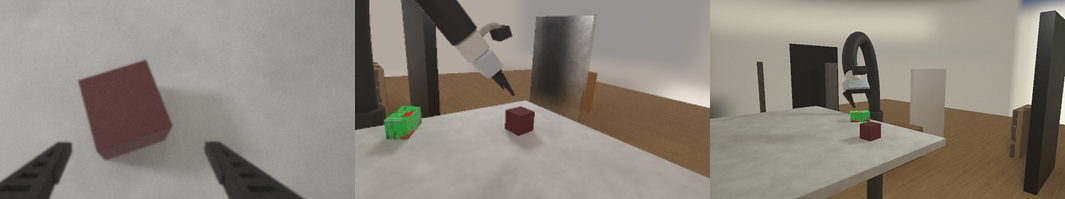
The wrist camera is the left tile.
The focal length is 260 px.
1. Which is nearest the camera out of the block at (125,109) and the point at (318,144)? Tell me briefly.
Looks like the block at (125,109).
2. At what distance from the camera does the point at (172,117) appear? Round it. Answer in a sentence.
The depth is 24 cm.
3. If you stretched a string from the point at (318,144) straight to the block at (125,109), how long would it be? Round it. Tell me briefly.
About 17 cm, straight-line.
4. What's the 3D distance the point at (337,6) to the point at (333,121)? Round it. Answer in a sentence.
They're about 13 cm apart.
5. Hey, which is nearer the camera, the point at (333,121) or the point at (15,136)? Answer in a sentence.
The point at (15,136) is nearer the lens.
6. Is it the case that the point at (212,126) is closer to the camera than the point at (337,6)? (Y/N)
Y
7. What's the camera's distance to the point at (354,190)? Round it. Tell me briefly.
Estimated at 24 cm.
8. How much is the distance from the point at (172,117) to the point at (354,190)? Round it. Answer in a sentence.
I'd say 15 cm.
